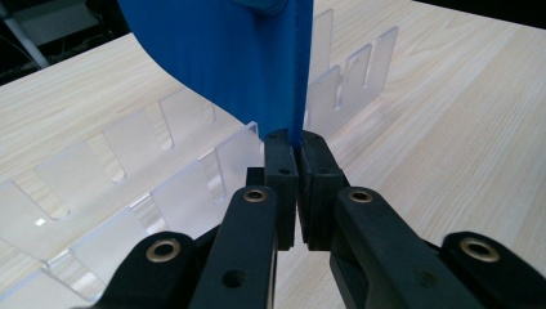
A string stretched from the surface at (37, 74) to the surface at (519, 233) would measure 51.1 centimeters.
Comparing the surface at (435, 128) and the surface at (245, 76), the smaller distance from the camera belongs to the surface at (245, 76).
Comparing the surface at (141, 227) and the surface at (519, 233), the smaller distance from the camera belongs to the surface at (141, 227).
